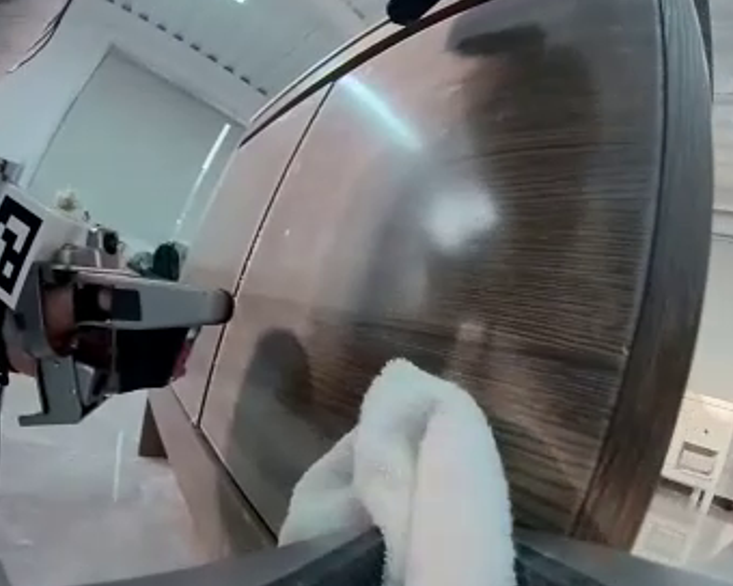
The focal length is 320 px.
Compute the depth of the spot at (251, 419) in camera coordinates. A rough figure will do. about 24 centimetres
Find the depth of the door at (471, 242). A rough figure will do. about 14 centimetres
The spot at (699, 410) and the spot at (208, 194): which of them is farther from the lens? the spot at (208, 194)
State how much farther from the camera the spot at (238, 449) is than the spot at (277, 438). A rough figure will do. about 4 centimetres
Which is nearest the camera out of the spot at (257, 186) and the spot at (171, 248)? the spot at (257, 186)
